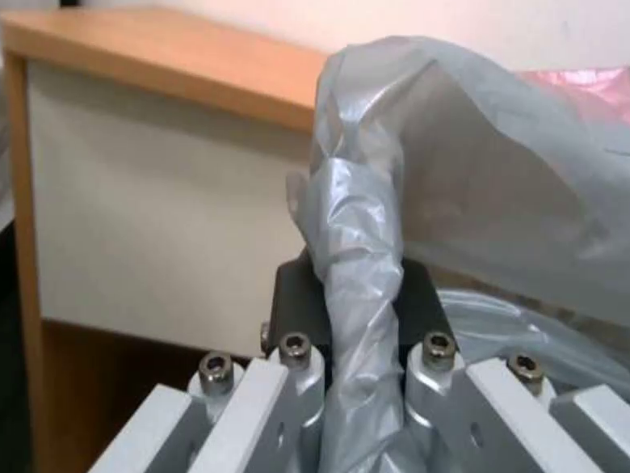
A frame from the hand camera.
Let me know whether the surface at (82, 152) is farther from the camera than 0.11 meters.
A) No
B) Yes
B)
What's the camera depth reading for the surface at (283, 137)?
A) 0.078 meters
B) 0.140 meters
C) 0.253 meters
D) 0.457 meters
C)
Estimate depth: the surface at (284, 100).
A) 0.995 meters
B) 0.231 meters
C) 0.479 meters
B)
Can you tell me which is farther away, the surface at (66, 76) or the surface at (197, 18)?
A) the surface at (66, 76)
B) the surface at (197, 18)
B)
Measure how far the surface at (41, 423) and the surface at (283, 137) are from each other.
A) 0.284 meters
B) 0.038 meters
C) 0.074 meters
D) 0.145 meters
A)
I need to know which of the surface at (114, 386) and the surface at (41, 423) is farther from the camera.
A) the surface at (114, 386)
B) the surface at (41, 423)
A)
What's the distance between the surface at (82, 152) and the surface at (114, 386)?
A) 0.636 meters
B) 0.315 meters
B)
